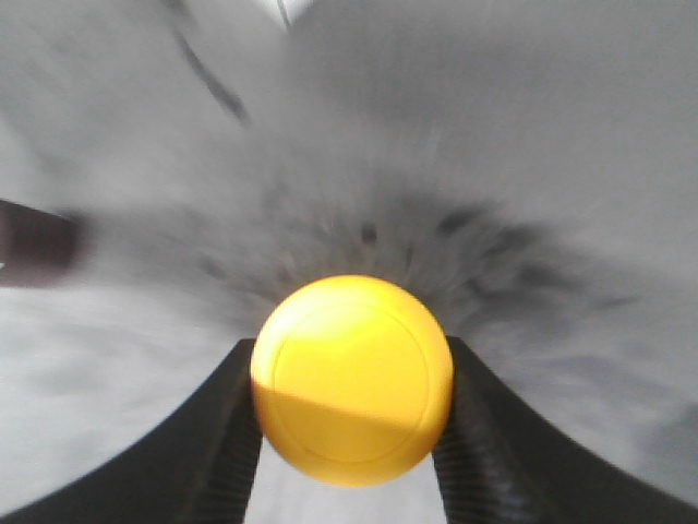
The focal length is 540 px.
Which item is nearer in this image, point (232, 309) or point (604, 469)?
point (604, 469)

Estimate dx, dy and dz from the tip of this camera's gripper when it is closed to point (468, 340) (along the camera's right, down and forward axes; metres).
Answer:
(0.044, 0.006, 0.081)

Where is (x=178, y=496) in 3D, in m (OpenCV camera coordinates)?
(-0.020, 0.030, 0.064)

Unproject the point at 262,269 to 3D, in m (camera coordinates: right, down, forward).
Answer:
(-0.033, 0.010, 0.209)

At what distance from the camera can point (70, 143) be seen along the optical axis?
0.220 m

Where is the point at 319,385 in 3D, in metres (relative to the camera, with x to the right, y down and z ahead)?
(-0.005, 0.026, 0.100)

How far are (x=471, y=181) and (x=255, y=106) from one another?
3.58 inches

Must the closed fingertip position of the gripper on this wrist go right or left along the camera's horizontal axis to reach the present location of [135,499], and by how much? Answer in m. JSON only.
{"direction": "left", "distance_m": 0.025}

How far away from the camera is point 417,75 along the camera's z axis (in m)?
0.216

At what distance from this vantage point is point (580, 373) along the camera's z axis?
0.649ft

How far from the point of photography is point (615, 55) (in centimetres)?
21.3

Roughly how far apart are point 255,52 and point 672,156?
167mm

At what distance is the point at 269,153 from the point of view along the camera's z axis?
0.706 feet

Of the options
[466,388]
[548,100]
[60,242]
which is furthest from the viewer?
[548,100]

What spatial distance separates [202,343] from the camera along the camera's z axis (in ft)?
0.678

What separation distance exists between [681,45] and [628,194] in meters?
0.064

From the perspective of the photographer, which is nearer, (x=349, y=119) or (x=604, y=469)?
(x=604, y=469)

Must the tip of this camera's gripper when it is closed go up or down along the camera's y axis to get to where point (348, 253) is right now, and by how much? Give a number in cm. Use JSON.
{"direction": "up", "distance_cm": 2.6}

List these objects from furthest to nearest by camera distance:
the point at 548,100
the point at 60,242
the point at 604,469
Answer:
the point at 548,100 → the point at 60,242 → the point at 604,469

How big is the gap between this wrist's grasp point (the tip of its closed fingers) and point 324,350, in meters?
0.022

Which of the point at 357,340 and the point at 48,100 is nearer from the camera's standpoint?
the point at 357,340

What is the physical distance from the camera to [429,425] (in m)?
0.099

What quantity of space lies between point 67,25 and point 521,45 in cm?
18.7

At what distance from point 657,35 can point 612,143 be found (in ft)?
0.156

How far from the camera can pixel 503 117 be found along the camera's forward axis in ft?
0.697

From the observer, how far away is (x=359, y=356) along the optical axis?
3.95 inches

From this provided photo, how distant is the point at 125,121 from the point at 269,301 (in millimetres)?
94
